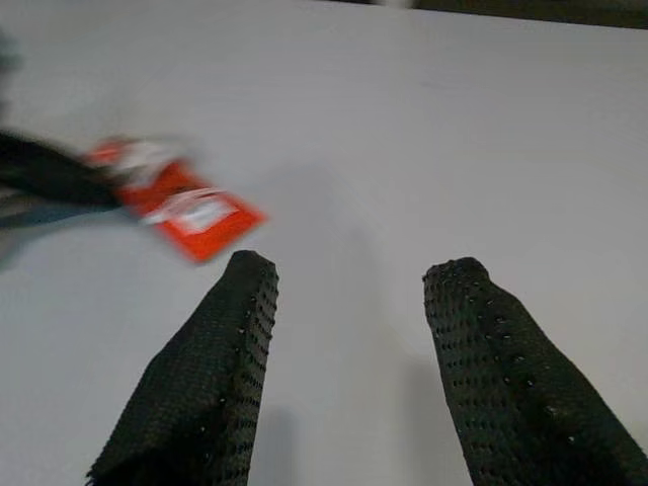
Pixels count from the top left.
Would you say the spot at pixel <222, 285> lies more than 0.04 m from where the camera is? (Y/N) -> Y
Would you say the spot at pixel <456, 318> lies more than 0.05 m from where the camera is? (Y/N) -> Y
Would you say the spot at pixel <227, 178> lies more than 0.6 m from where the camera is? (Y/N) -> N
